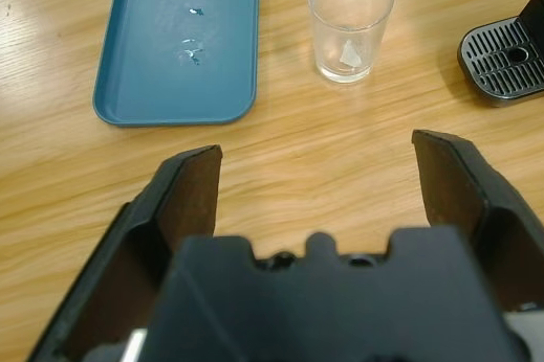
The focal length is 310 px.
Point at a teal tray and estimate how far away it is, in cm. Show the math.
Pixel: (180, 28)
Edge pixels: (105, 34), (258, 34)
Span in pixels = 258 - 105 = 153 px
Actual span: about 17.2 cm
Depth = focal length * actual span / span in pixels = 310 * 17.2 / 153 = 34.8 cm
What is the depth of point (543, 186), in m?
0.291
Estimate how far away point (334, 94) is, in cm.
32.7
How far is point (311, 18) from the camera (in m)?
0.268
